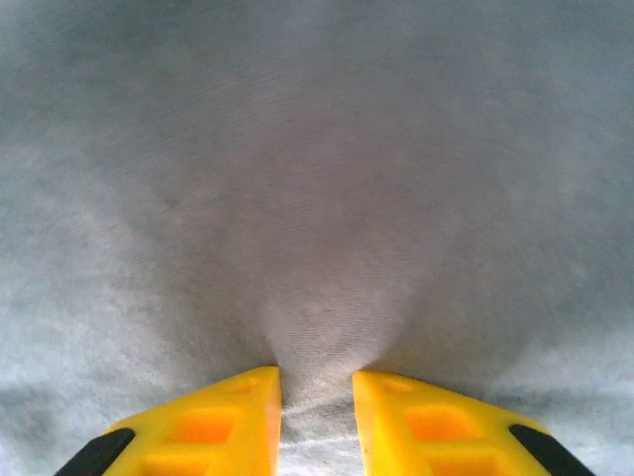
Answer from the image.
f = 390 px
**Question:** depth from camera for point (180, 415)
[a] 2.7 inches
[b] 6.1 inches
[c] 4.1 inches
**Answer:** a

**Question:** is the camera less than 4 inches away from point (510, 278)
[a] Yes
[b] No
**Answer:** a

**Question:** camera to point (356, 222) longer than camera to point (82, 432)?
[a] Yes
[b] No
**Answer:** b

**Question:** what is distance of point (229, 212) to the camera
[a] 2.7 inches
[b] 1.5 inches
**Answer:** a

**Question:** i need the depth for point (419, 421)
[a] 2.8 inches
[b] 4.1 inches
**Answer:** a

